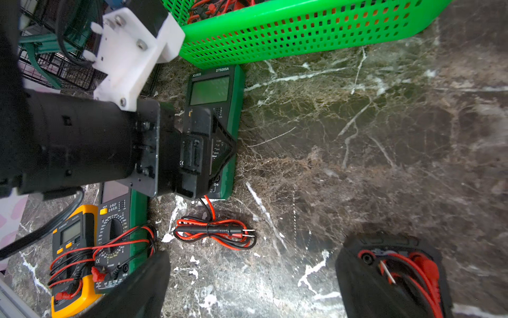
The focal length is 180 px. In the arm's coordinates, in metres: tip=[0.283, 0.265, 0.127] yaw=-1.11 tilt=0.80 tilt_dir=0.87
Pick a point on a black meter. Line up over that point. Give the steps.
Black meter: pixel (394, 243)
Going straight down, the gripper lands at: (292, 235)
Offset right in the image ≈ 0.086 m
Offset up in the image ≈ 0.002 m
Image right, in the arm's axes = (cos(yaw), sin(yaw)) = (cos(-1.11), sin(-1.11)) = (0.445, -0.896)
Image up, in the arm's axes = (-sin(yaw), cos(yaw)) = (0.896, 0.445)
Move = offset right × image right + offset up × image up = 0.086 × (0.445, -0.896) + 0.002 × (0.896, 0.445) = (0.040, -0.076) m
Goal = tip + move = (0.283, 0.265) + (0.040, -0.076) = (0.323, 0.189) m
Distance to move = √(0.040² + (-0.076)²) = 0.086 m
Already lined up (within 0.02 m)? 0.086 ≥ 0.02, so no
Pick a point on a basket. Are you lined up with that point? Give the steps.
Basket: pixel (302, 36)
Going straight down, the gripper lands at: (292, 235)
Offset right in the image ≈ 0.029 m
Offset up in the image ≈ 0.193 m
Image right, in the arm's axes = (cos(yaw), sin(yaw)) = (cos(-1.11), sin(-1.11)) = (0.445, -0.896)
Image up, in the arm's axes = (-sin(yaw), cos(yaw)) = (0.896, 0.445)
Move = offset right × image right + offset up × image up = 0.029 × (0.445, -0.896) + 0.193 × (0.896, 0.445) = (0.186, 0.060) m
Goal = tip + move = (0.283, 0.265) + (0.186, 0.060) = (0.469, 0.325) m
Distance to move = √(0.186² + 0.060²) = 0.195 m
Lined up (within 0.02 m)? 0.195 ≥ 0.02, so no
